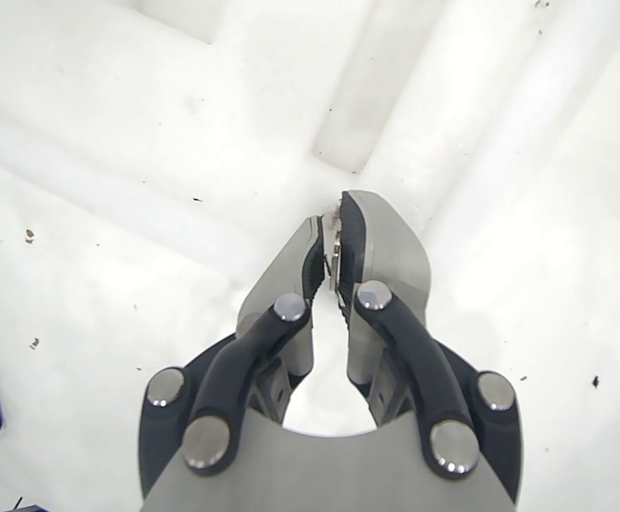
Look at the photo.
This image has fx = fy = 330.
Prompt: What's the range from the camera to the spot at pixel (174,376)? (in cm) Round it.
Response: Maybe 8 centimeters.

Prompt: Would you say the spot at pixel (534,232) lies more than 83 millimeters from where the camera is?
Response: yep

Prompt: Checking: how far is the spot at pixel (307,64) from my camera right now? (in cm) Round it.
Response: It's about 13 centimeters away.

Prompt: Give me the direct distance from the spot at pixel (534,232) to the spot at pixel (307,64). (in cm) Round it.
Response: Roughly 14 centimeters in a straight line.

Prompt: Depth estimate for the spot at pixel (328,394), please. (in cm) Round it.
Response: 22 centimeters or so.

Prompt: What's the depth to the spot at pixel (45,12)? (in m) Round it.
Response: Estimated at 0.14 meters.

